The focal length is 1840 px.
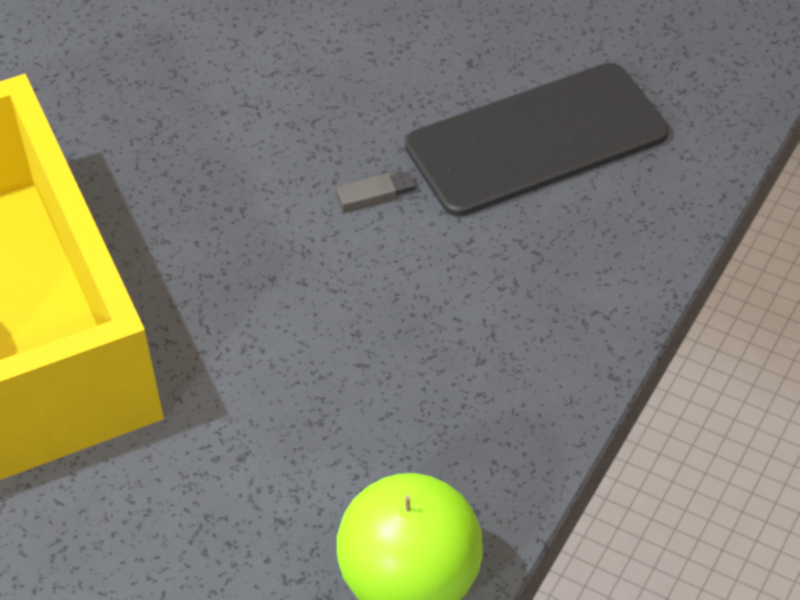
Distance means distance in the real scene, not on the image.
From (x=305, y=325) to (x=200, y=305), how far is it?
6.0 cm

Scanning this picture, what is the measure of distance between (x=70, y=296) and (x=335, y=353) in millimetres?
152

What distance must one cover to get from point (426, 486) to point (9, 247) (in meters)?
0.314

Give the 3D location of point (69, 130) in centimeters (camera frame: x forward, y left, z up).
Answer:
(109.5, 19.7, 10.1)

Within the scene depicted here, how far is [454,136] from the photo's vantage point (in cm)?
107.1

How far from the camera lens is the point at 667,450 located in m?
1.999

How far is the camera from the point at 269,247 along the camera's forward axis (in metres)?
1.032

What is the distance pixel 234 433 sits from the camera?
95.1cm

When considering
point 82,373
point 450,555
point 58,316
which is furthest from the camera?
point 58,316

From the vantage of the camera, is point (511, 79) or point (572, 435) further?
point (511, 79)

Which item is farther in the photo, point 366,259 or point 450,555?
point 366,259

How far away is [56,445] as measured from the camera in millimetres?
936

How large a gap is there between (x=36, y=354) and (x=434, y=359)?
21.3 cm

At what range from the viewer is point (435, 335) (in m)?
0.988

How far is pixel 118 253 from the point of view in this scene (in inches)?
40.63

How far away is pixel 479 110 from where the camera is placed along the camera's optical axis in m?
1.084

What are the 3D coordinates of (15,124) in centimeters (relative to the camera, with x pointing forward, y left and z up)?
(102.5, 21.4, 9.8)
